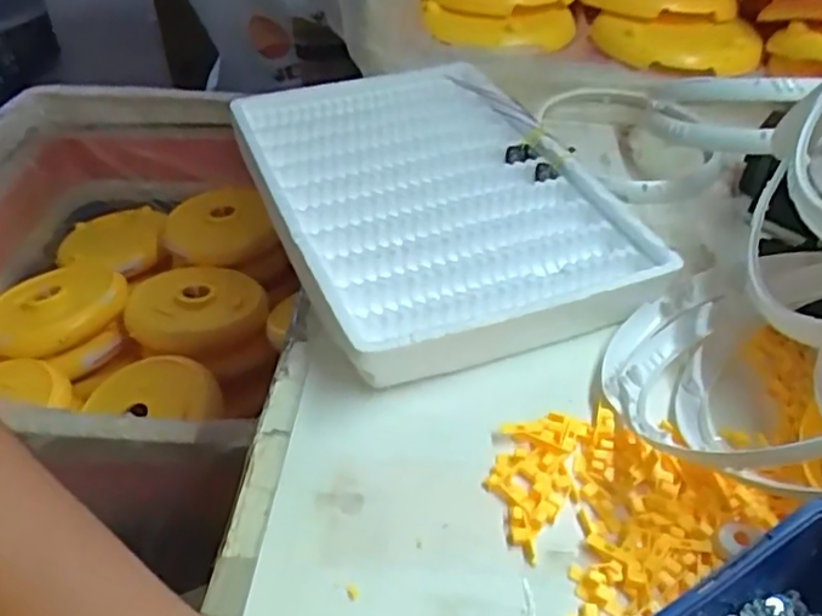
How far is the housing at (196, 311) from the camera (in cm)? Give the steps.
Opposite edges: (124, 311), (269, 311)
Real size ~ 19.6 cm
Apparent size = 269 - 124 = 145 px
Focal length ~ 700 px
Depth = focal length * real size / apparent size = 700 * 19.6 / 145 = 94.6 cm
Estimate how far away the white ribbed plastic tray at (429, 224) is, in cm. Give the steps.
Opposite edges: (323, 324), (650, 229)
Real size ~ 27.9 cm
Apparent size = sqrt((650 - 323)**2 + (324 - 229)**2) = 341 px
Depth = focal length * real size / apparent size = 700 * 27.9 / 341 = 57.3 cm
